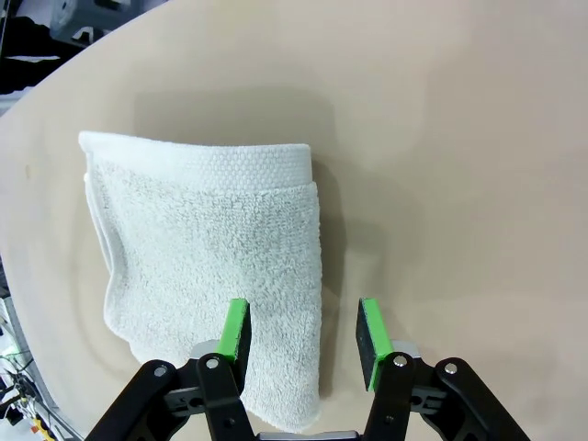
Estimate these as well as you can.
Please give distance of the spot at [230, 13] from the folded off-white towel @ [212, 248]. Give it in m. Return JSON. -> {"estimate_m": 0.136}
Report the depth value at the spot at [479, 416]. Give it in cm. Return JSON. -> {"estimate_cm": 7.1}
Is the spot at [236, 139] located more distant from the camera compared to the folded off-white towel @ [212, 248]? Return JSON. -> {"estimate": true}
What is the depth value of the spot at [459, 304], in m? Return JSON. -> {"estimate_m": 0.151}
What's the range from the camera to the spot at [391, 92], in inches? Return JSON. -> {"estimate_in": 5.6}
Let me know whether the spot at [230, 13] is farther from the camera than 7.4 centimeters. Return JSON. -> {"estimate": true}
